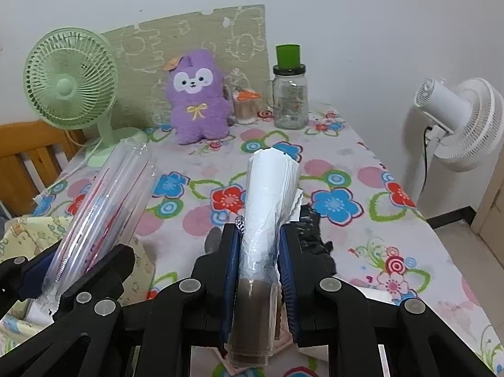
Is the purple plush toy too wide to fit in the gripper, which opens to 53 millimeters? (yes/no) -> Yes
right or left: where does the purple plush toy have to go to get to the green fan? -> left
